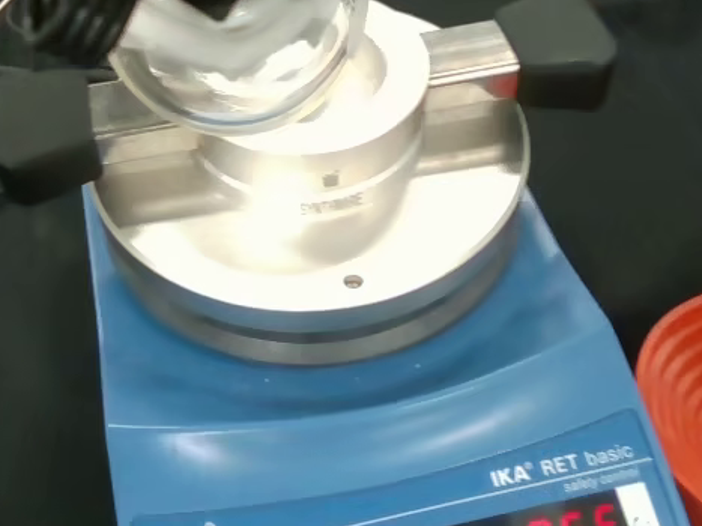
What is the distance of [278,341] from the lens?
0.905 feet

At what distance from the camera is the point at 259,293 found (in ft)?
0.855

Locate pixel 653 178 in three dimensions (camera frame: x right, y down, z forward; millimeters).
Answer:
(133, -37, 416)

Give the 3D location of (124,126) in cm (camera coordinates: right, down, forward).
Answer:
(-6.7, -4.0, 27.0)

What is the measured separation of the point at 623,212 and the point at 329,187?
182 mm

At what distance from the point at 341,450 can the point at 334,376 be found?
2.4 centimetres

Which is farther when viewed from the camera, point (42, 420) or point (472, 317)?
point (42, 420)

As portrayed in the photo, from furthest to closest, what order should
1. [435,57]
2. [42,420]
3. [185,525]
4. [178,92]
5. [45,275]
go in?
[45,275], [42,420], [435,57], [185,525], [178,92]

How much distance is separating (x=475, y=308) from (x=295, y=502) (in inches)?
3.34

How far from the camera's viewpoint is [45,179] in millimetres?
263

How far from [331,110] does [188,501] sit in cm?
12.0

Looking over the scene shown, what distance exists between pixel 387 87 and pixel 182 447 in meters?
0.122

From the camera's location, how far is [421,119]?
0.929 feet

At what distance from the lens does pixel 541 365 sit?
0.929 ft

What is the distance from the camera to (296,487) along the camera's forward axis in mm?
263

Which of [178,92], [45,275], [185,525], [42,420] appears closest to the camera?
[178,92]

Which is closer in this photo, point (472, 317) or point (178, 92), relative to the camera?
point (178, 92)

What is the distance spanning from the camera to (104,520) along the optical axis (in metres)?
0.313

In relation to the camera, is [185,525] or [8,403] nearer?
[185,525]

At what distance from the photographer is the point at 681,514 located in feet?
0.880

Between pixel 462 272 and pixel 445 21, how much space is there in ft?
0.823

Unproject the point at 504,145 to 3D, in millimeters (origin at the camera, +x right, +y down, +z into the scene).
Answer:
(48, -37, 294)

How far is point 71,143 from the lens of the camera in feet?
0.864
